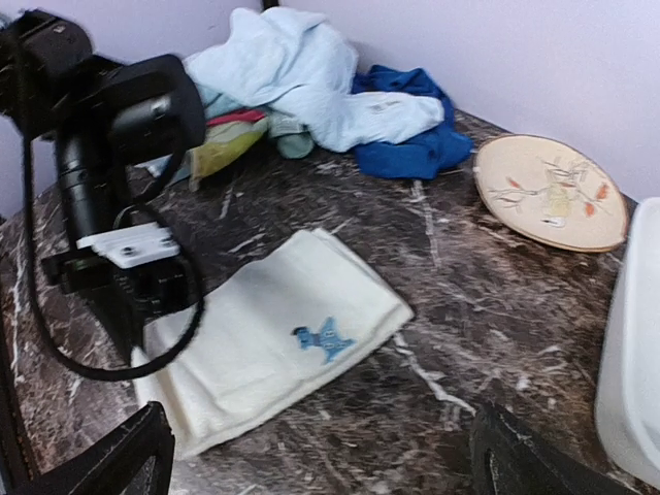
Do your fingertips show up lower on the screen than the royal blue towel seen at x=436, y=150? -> Yes
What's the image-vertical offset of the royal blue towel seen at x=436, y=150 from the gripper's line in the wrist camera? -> 0.025 m up
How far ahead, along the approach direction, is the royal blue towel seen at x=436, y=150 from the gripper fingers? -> 0.327 m
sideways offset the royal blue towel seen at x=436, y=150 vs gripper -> 0.131 m right
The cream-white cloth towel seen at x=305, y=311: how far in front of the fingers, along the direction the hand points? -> 0.177 m
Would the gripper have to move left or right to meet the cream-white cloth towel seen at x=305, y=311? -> Left
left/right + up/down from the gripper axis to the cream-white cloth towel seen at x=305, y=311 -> 0.013 m left; 0.086 m down
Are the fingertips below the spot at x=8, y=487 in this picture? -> No
